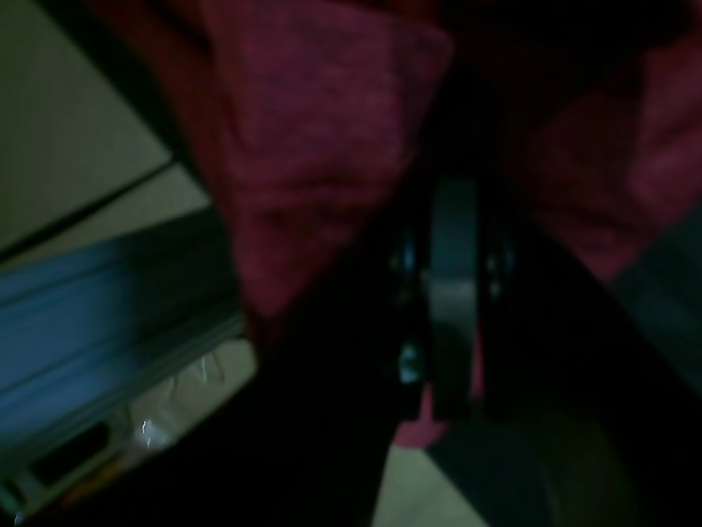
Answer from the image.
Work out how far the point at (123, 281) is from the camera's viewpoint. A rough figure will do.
0.26 m
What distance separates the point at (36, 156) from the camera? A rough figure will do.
1.42 m
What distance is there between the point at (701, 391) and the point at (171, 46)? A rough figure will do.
0.17 m
